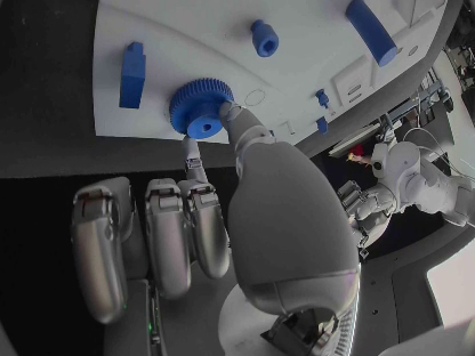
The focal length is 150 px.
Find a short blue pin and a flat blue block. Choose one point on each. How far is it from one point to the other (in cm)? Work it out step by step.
Short blue pin: at (264, 38), depth ≈ 6.6 cm
Flat blue block: at (133, 74), depth ≈ 6.0 cm
Gap in the image plane ≈ 6.6 cm
Depth gap = 6.6 - 6.0 = 0.6 cm
Distance = sqrt(gap in the image plane^2 + depth gap^2) = sqrt(6.6^2 + 0.6^2) = 6.6 cm
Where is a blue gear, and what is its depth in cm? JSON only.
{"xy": [201, 106], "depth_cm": 11.7}
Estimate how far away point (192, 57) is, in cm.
9.1
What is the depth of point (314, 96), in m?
0.186
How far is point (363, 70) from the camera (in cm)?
14.2
